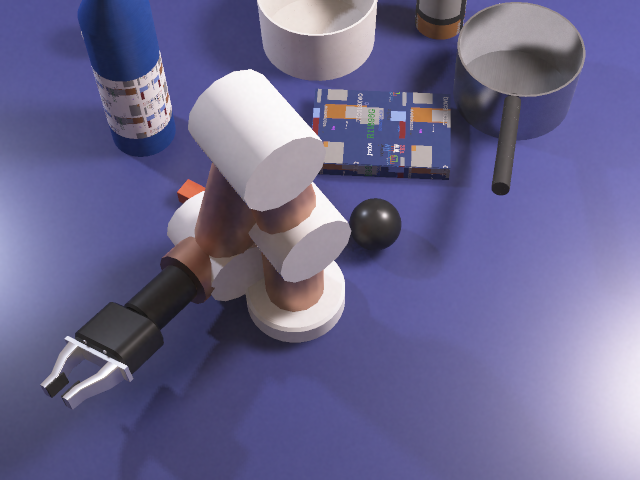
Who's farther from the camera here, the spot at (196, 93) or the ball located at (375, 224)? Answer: The spot at (196, 93).
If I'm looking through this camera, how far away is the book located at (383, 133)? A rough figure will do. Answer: 1.4 m.
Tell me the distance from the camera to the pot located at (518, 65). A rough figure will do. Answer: 1.5 m.
